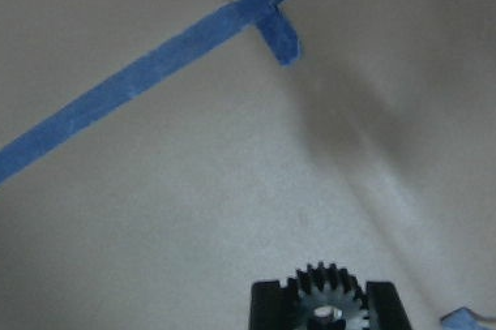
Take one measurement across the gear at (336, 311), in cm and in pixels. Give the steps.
Real size: about 1.7 cm
Edges: (293, 310), (367, 312)
Apparent size = sqrt((367 - 293)^2 + (312 - 310)^2) = 74 px
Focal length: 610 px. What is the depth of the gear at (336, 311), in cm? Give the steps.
Depth = focal length * real size / apparent size = 610 * 1.7 / 74 = 14.0 cm
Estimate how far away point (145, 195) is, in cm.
21.1
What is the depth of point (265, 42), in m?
0.190
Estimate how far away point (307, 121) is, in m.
0.195
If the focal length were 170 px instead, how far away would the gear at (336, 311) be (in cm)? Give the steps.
Depth = focal length * real size / apparent size = 170 * 1.7 / 74 = 3.9 cm
